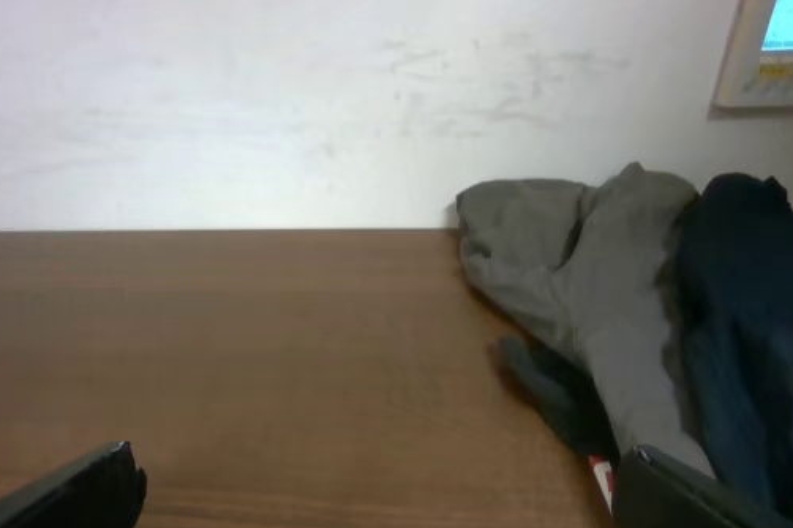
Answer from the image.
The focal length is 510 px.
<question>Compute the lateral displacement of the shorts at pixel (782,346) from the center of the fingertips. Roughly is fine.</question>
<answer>224 mm to the right or so.</answer>
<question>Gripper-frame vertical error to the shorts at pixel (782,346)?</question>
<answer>Go 79 mm down.</answer>
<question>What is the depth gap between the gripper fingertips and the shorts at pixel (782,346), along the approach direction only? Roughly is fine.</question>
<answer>171 mm ahead.</answer>
